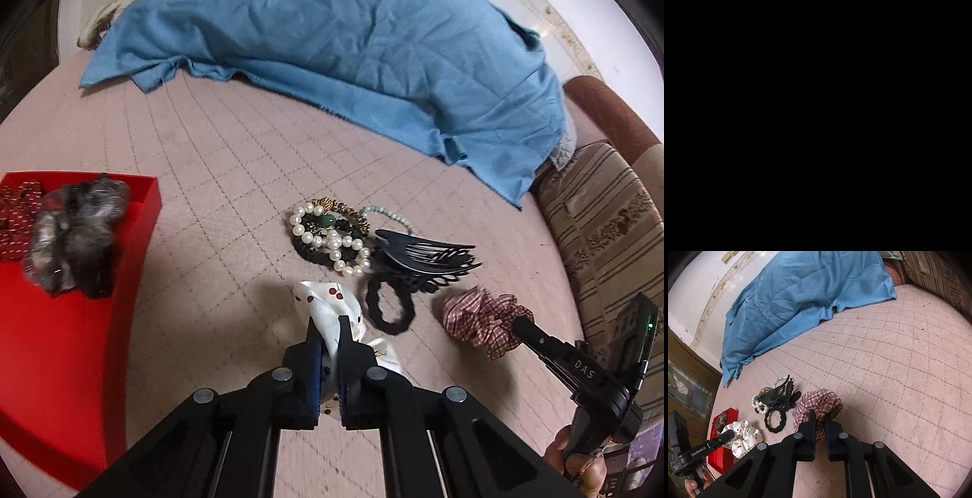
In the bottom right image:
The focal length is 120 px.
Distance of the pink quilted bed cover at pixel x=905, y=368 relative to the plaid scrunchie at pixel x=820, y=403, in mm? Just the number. 138
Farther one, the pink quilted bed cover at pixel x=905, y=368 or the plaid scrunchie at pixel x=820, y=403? pink quilted bed cover
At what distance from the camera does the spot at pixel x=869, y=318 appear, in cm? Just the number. 23.5
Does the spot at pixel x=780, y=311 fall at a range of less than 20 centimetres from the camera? no
